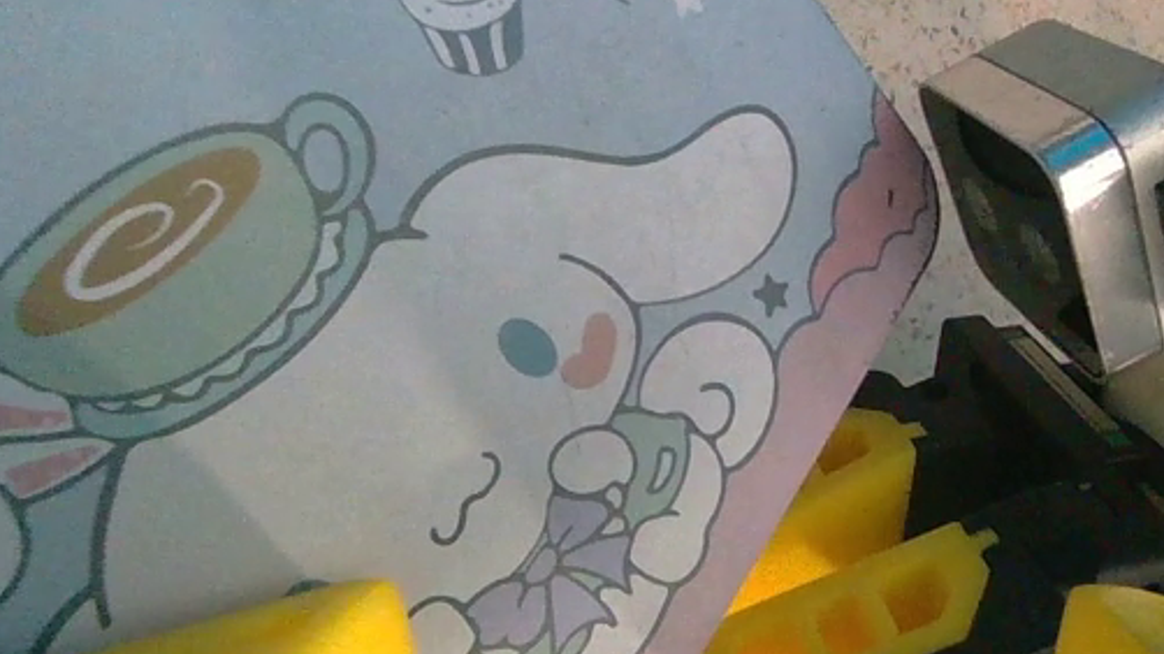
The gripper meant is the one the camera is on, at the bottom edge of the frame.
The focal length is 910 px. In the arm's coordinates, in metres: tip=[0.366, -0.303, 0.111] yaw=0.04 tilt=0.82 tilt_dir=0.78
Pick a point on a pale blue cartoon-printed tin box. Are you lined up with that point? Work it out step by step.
Pale blue cartoon-printed tin box: pixel (457, 228)
Spot straight below the gripper: (618, 582)
Gap right in the picture ≈ -0.021 m
Gap up in the picture ≈ 0.042 m
Picture right, in the arm's axes = (cos(yaw), sin(yaw)) = (cos(0.04), sin(0.04)) = (0.999, 0.040)
Picture up, in the arm's axes = (-sin(yaw), cos(yaw)) = (-0.040, 0.999)
Move = gap right * picture right + gap up * picture up = -0.021 * (0.999, 0.040) + 0.042 * (-0.040, 0.999) = (-0.023, 0.041) m
Goal = tip + move = (0.366, -0.303) + (-0.023, 0.041) = (0.343, -0.262) m
Length of the move = sqrt((-0.023)^2 + 0.041^2) = 0.047 m
Lined up (within 0.02 m)? 0.047 >= 0.02, so no
